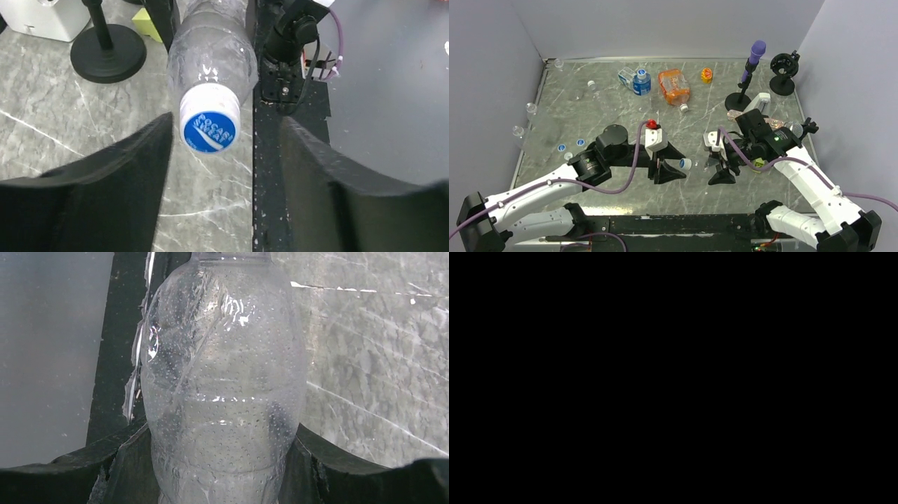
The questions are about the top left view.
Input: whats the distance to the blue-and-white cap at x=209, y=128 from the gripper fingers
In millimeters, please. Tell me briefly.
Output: Measured from the fingertips, the blue-and-white cap at x=209, y=128 is 16 millimeters away.
